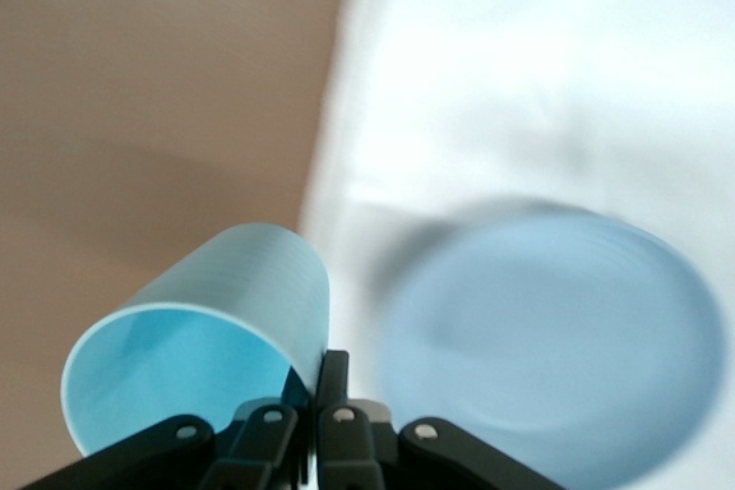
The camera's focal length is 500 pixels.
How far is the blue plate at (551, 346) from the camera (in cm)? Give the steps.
Actual span ≈ 19.1 cm
Opposite edges: (406, 280), (713, 404)
Span in pixels = sqrt((713 - 406)^2 + (404 - 280)^2) = 331 px
Depth = focal length * actual span / span in pixels = 500 * 19.1 / 331 = 28.9 cm
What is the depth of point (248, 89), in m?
0.276
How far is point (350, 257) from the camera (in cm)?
30.0
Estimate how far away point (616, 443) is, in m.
0.306
